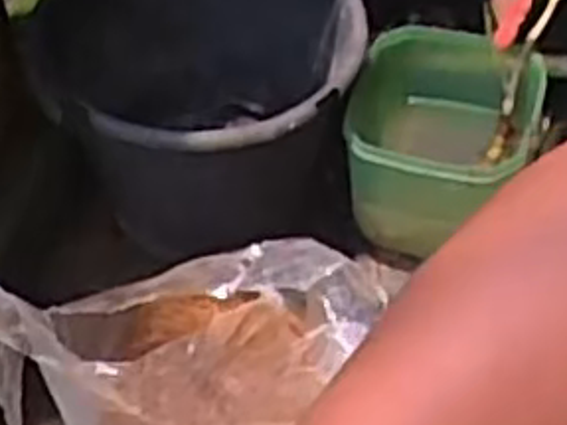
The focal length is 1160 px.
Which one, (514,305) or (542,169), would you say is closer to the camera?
(514,305)

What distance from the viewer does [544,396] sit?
1.197 ft

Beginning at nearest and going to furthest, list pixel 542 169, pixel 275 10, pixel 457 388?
pixel 457 388
pixel 542 169
pixel 275 10

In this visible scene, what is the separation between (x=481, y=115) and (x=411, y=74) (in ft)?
0.239

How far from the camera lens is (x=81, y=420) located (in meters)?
0.756

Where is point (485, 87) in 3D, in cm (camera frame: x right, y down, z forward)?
(18.4, -11.5, 107.2)

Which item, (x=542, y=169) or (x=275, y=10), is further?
(x=275, y=10)

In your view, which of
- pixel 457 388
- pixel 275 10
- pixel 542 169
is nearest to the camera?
pixel 457 388

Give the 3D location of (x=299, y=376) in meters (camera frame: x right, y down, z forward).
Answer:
(0.011, 0.116, 0.850)

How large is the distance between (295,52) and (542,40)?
0.224m

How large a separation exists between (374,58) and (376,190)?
4.98 inches

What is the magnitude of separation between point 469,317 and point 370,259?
0.708m

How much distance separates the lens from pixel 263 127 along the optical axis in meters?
0.906

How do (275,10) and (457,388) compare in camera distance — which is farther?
(275,10)

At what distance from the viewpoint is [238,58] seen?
1.062 m

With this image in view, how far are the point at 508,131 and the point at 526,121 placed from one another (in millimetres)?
20

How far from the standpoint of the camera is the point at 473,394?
0.361 metres

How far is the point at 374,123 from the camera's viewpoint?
107.5cm

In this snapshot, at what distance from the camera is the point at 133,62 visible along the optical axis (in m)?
1.043

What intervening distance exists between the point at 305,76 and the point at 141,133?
0.249 metres

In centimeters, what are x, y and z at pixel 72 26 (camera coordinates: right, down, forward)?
(-19.2, -16.8, 103.6)

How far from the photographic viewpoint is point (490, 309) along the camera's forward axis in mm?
369

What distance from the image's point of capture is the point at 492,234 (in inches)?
15.35
